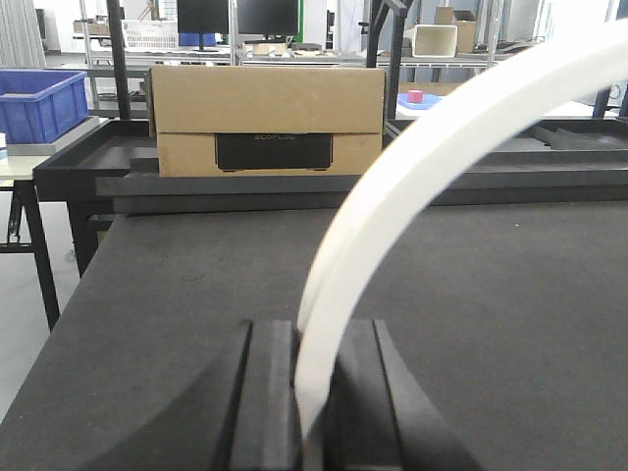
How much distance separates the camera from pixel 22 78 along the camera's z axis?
159.1 cm

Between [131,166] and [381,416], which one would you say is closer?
[381,416]

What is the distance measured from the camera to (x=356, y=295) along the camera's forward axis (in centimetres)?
8.4

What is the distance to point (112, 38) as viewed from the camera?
1.659m

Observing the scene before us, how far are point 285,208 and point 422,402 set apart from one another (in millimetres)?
910

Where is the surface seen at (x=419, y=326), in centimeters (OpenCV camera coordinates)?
(15.3, 14.9, 64.1)

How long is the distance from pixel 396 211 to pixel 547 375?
1.903 ft

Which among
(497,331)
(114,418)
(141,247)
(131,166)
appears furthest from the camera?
(131,166)

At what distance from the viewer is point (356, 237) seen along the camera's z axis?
8.1 centimetres

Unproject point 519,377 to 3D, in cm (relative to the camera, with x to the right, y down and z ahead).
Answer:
(24.7, 18.8, 55.7)

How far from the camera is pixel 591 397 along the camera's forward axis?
0.527m

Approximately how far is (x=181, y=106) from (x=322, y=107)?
269 millimetres

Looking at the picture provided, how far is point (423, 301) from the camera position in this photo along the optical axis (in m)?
0.697

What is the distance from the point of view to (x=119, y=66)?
5.372 feet

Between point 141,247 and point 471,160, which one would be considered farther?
point 141,247

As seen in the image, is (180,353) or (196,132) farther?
(196,132)

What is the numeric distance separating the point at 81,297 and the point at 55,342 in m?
0.101

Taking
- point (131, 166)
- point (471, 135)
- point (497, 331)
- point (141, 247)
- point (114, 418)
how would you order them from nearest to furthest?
point (471, 135), point (114, 418), point (497, 331), point (141, 247), point (131, 166)

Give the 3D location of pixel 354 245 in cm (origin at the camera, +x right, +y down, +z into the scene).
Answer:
(0.9, 0.5, 8.1)

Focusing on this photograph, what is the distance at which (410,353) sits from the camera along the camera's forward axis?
0.589 m

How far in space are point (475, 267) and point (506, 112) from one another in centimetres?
77.1

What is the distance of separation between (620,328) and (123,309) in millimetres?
670

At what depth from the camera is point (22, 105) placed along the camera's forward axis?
1334mm
